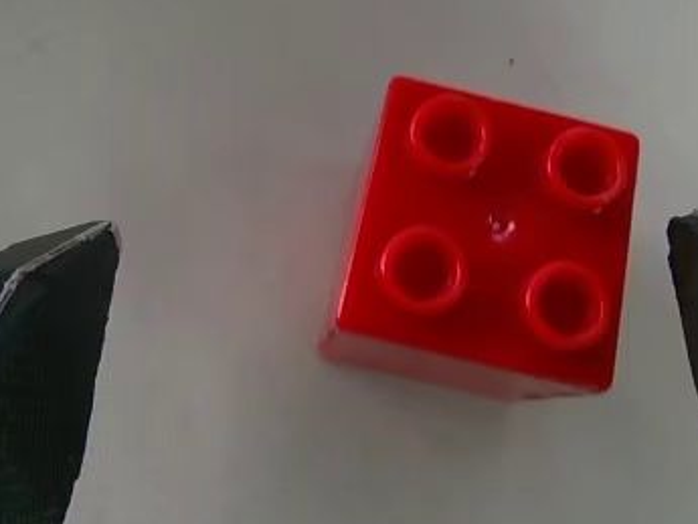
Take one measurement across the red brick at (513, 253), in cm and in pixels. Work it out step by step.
Physical size ≈ 3.2 cm
Endpoints: (359, 216), (624, 280)
Size in pixels = √((624 − 359)² + (280 − 216)²) = 273 px
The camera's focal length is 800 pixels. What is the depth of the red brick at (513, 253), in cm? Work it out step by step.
Depth = focal length × physical size / size in pixels = 800 × 3.2 / 273 = 9.4 cm
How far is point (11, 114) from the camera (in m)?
0.123
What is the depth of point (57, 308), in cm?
8.1
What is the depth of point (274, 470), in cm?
10.8
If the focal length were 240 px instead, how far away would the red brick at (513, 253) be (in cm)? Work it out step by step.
Depth = focal length × physical size / size in pixels = 240 × 3.2 / 273 = 2.8 cm
